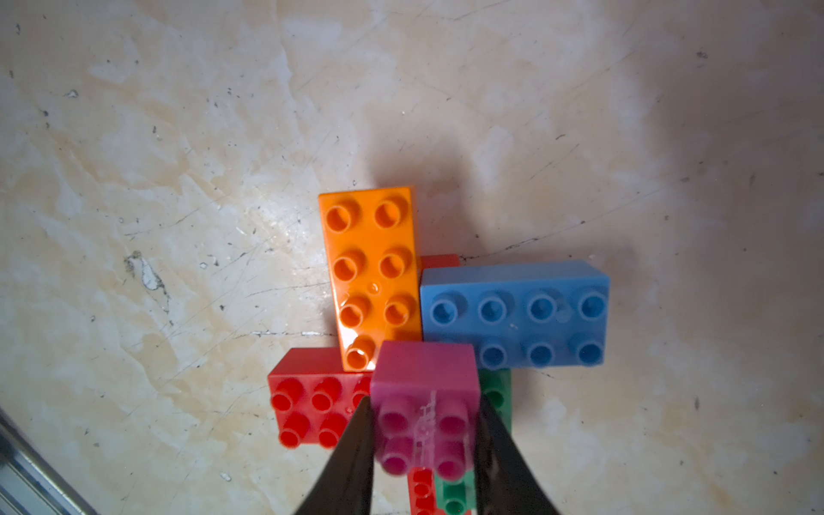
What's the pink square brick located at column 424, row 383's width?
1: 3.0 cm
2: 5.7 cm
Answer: 1
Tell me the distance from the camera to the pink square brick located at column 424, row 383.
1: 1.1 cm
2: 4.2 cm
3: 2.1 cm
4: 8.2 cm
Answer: 4
